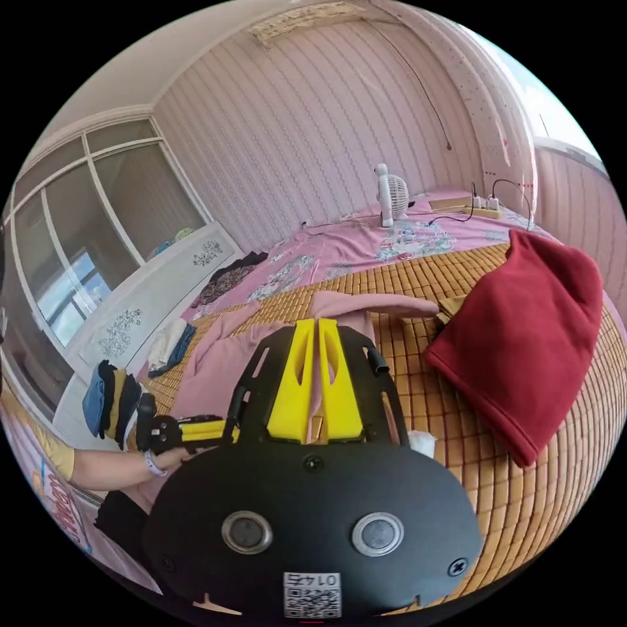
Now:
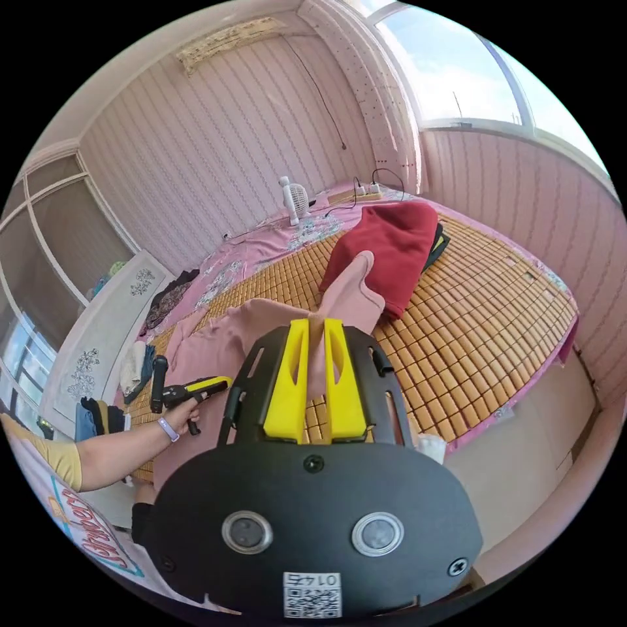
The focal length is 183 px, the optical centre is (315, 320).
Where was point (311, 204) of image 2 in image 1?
[410, 204]
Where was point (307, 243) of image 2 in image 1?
[404, 257]
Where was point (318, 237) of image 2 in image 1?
[420, 251]
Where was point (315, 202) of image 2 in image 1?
[413, 203]
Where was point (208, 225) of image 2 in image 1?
[286, 208]
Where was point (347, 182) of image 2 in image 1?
[452, 188]
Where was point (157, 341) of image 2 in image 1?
[201, 322]
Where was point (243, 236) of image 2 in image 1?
[323, 228]
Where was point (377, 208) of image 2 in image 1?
[535, 243]
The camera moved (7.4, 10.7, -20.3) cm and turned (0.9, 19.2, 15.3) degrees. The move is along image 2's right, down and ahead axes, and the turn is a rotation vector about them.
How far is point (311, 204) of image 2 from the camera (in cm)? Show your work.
Same point in image 1: (410, 204)
Lens distortion: too large to triangulate
Depth ≈ 122.4 cm
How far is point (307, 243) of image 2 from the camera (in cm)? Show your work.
Same point in image 1: (404, 257)
Lens distortion: too large to triangulate
Depth ≈ 80.3 cm
